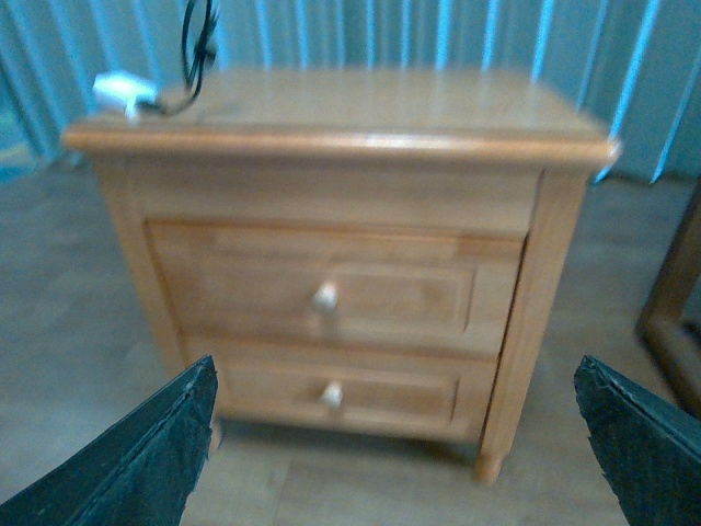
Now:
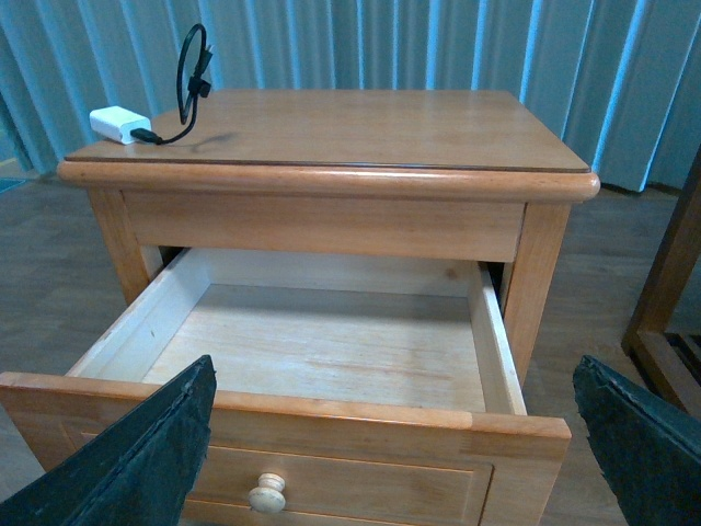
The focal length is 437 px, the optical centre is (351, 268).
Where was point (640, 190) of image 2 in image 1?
[654, 178]
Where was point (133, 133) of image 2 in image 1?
[136, 105]
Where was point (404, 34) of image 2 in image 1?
[414, 17]
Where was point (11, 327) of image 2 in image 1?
[20, 309]
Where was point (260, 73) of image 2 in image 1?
[268, 58]
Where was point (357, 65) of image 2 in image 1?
[366, 49]
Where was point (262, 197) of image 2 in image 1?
[267, 169]
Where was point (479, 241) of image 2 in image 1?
[490, 215]
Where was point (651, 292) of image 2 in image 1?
[665, 278]
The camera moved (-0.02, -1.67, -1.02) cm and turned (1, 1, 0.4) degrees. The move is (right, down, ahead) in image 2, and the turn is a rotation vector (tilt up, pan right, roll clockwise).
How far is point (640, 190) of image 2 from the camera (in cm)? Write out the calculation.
Same point in image 1: (654, 178)
Lens distortion: small
Corrected for the turn = (654, 178) rotated by (-1, -1, -0.4) degrees = (641, 185)
Disparity in y = 185 - 190 = -5 px, too small to triangulate
Depth ≈ 165.2 cm
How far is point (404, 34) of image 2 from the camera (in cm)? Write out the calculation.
Same point in image 1: (414, 17)
Lens distortion: small
Corrected for the turn = (414, 17) rotated by (-1, -1, -0.4) degrees = (404, 27)
Disparity in y = 27 - 34 = -7 px, too small to triangulate
Depth ≈ 143.0 cm
